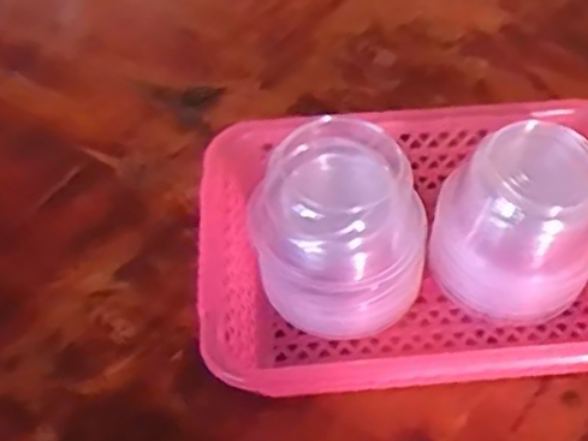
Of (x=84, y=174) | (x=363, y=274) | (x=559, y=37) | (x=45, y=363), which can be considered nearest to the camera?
(x=363, y=274)

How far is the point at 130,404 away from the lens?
1.831ft

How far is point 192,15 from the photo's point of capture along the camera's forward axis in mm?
835

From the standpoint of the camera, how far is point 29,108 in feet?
2.47

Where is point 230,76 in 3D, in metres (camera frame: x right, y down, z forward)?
(-0.059, -0.134, 0.762)

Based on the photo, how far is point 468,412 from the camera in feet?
1.73

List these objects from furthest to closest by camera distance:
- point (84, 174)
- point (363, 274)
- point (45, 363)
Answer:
point (84, 174), point (45, 363), point (363, 274)

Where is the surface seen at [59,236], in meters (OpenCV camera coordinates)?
(-0.185, 0.012, 0.653)

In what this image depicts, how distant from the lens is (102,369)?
0.58 meters

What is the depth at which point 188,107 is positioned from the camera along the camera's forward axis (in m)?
0.74

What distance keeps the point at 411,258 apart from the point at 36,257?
0.29 meters

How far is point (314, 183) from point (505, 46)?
323mm

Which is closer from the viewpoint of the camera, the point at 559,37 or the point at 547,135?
the point at 547,135

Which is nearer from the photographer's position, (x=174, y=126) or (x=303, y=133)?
(x=303, y=133)

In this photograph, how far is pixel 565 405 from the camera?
0.53m

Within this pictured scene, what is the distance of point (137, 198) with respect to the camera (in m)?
0.68

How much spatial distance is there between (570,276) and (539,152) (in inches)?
3.51

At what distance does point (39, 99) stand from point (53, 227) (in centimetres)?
16.2

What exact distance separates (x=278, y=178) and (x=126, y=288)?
0.15 metres

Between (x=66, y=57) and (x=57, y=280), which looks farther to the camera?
(x=66, y=57)

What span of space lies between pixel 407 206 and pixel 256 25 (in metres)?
0.36

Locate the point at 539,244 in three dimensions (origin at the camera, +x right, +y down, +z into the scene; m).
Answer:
(0.163, 0.016, 0.530)

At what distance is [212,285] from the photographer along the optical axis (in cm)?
51.7
